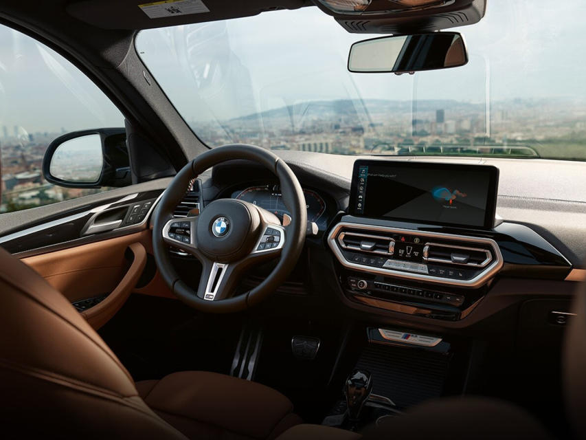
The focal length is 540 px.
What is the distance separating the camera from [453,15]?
2147mm

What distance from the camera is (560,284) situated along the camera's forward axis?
82.6 inches

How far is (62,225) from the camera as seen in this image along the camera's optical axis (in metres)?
2.57

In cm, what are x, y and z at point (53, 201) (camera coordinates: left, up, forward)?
(126, 10, 285)

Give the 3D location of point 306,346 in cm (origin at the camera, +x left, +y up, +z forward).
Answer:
(-7, -66, 278)

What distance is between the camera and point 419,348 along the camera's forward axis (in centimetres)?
248

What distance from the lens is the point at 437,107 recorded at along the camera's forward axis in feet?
9.86

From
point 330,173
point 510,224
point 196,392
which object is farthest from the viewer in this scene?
point 330,173

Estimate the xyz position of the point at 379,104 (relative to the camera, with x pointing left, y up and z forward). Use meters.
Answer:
(-0.51, 0.68, 3.17)

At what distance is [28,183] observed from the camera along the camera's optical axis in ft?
8.97

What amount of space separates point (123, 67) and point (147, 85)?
182 mm

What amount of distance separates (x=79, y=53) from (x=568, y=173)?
2475 mm

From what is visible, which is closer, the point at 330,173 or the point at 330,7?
the point at 330,7

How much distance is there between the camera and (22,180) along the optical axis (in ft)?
8.78

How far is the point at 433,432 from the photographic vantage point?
50 centimetres

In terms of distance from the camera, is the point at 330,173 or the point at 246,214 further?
the point at 330,173

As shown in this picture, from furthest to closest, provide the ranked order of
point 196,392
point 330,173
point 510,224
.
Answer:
point 330,173
point 510,224
point 196,392

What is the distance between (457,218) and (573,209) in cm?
51

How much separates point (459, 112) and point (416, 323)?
1.23 m

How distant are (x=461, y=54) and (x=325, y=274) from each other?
3.81ft

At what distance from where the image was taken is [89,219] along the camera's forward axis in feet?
8.81

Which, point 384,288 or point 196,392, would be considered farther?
point 384,288

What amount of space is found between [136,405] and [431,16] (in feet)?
6.15
